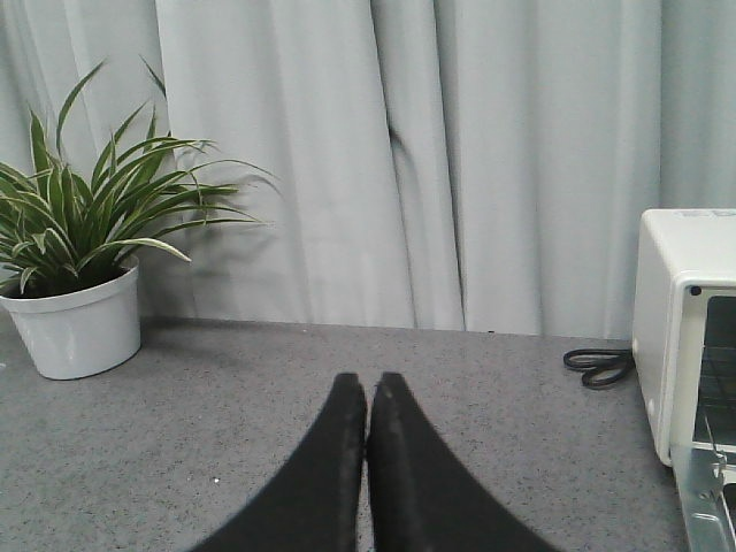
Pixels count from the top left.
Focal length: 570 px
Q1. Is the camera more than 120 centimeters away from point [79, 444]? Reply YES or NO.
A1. NO

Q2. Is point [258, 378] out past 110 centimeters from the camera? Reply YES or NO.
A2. NO

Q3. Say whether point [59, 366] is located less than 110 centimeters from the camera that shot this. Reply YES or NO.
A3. YES

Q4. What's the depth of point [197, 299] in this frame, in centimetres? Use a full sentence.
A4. The z-distance from the camera to point [197, 299] is 95.2 centimeters.

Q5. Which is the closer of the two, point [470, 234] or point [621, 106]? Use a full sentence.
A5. Of point [470, 234] and point [621, 106], the camera is closer to point [621, 106].

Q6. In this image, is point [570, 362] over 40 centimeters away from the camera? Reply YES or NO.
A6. YES

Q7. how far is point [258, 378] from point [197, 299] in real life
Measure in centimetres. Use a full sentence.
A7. The Euclidean distance from point [197, 299] to point [258, 378] measures 25.6 centimeters.

